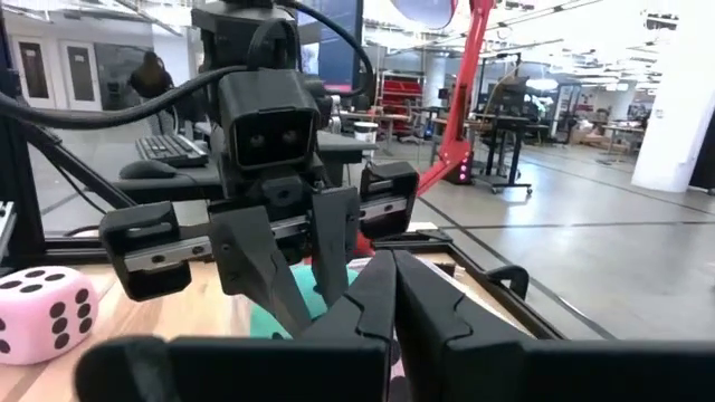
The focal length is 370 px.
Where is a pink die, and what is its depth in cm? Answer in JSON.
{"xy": [48, 295], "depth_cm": 37.6}
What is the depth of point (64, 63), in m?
4.666
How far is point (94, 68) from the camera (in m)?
4.789
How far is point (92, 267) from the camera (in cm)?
58.6
